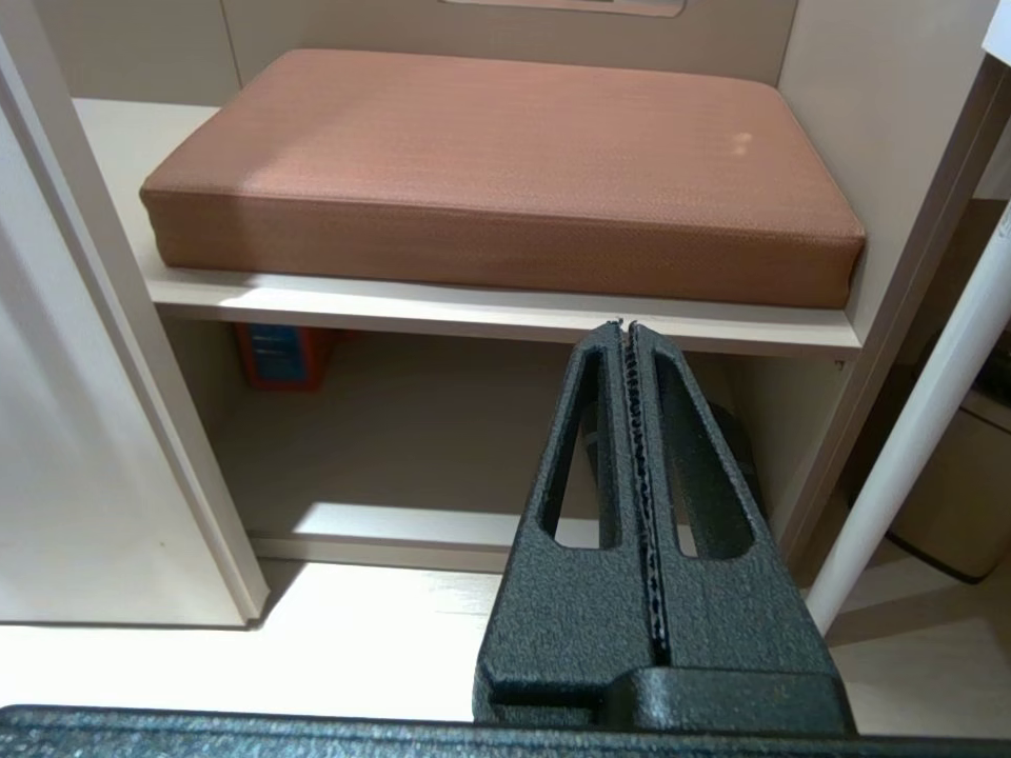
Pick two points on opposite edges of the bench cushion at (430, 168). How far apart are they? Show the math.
Actual size: about 67.6 cm
Edge pixels: (172, 152), (844, 196)
Size in pixels = sqrt((844 - 172)^2 + (196 - 152)^2) = 673 px
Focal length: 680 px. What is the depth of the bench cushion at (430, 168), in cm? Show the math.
Distance = focal length * actual size / size in pixels = 680 * 67.6 / 673 = 68.3 cm
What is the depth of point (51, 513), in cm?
69.5
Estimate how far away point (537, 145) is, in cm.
73.3
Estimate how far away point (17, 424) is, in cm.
61.3
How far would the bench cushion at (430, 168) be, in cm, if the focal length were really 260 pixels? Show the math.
Distance = focal length * actual size / size in pixels = 260 * 67.6 / 673 = 26.1 cm
